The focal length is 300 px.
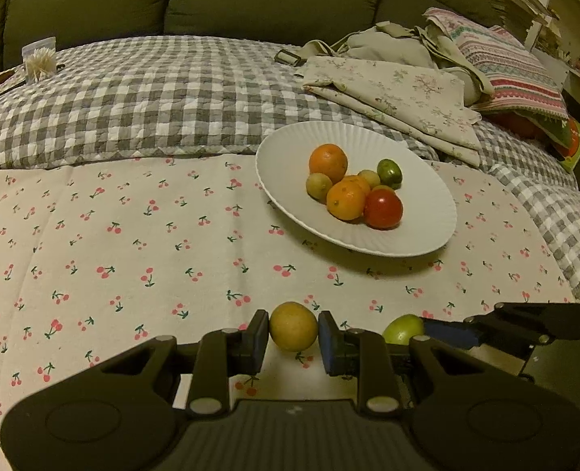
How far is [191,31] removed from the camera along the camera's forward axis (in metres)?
0.622

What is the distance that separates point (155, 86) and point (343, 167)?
253 mm

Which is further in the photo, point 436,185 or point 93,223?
point 436,185

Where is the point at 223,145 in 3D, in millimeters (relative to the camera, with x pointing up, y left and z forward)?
(102, 75, 325)

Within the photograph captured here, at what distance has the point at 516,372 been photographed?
198mm

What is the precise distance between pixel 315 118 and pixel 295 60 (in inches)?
9.29

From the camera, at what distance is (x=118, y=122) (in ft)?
0.959

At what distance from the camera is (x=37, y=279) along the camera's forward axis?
189 millimetres

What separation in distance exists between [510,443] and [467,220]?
1.142 ft

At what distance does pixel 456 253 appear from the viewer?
29.3 cm

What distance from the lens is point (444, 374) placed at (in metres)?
0.068

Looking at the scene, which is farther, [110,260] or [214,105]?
[214,105]

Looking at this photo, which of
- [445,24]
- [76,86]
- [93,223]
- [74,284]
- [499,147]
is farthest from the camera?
[445,24]

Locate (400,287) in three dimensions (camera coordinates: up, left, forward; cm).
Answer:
(-4.5, -9.7, 25.0)

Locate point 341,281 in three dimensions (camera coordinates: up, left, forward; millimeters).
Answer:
(-38, -43, 245)

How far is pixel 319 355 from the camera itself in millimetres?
198

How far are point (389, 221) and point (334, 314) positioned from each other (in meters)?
0.101

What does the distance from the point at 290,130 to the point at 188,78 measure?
15.8 cm

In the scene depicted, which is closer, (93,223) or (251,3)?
(93,223)

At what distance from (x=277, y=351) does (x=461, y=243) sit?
242 mm

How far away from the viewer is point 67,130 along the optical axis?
274 millimetres

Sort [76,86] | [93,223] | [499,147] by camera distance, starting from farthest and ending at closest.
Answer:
[499,147]
[76,86]
[93,223]

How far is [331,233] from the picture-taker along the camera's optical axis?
9.59 inches
